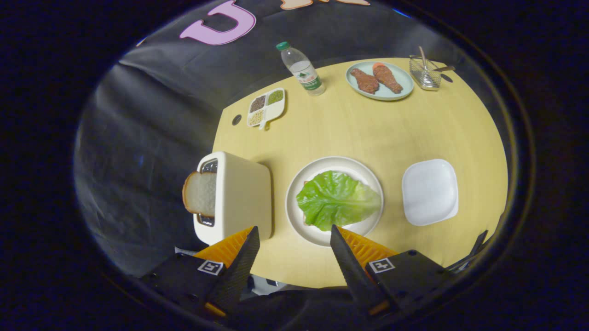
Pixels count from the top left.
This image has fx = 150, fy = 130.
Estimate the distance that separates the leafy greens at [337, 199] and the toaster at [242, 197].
19.2 centimeters
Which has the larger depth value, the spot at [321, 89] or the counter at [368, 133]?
the spot at [321, 89]
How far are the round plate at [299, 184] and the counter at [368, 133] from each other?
21.6 centimeters
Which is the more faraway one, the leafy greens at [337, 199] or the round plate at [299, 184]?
the round plate
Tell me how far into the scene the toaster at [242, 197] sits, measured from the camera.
28.5 centimeters
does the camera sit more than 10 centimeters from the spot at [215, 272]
no
